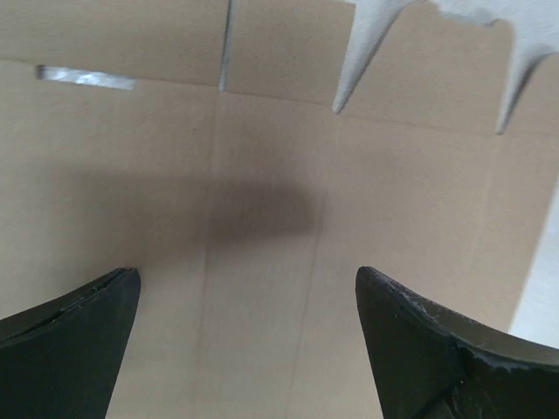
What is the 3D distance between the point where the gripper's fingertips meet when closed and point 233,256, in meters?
0.018

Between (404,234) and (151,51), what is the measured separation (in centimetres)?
13.9

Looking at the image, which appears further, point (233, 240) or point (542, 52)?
point (542, 52)

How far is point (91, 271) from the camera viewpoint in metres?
0.146

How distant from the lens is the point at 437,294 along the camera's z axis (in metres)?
0.207

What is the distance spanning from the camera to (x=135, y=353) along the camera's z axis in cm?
16.2

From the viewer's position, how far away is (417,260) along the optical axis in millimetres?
196

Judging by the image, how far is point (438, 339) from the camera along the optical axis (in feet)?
0.265

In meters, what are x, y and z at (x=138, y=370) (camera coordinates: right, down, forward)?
(-0.064, 0.073, 0.165)

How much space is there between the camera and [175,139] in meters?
0.141

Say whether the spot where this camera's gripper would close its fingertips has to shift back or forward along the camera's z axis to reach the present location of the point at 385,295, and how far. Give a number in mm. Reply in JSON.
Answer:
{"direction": "back", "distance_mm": 33}

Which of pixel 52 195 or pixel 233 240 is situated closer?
pixel 52 195

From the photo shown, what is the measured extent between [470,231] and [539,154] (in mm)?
53

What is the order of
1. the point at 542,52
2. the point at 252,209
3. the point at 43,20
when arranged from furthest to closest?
the point at 542,52
the point at 252,209
the point at 43,20

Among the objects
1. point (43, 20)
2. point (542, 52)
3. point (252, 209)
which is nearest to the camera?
point (43, 20)

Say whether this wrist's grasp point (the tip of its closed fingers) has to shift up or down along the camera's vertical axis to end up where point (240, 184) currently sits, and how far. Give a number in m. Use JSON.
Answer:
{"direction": "up", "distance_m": 0.037}

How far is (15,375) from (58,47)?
102 mm

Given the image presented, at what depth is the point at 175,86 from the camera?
0.445 feet

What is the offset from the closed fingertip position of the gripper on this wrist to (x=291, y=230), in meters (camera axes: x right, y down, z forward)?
(0.019, -0.017, 0.021)

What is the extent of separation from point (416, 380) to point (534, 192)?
0.535 feet

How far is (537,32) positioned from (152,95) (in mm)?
175

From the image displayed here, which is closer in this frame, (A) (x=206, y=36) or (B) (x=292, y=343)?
(A) (x=206, y=36)

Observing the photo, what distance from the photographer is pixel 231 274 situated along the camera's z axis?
165 millimetres

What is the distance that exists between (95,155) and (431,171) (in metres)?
0.148

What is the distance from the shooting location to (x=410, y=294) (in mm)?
112

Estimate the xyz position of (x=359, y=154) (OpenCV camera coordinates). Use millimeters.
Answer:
(35, -24, 167)

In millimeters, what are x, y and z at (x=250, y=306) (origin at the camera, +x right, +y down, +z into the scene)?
(-14, 45, 173)
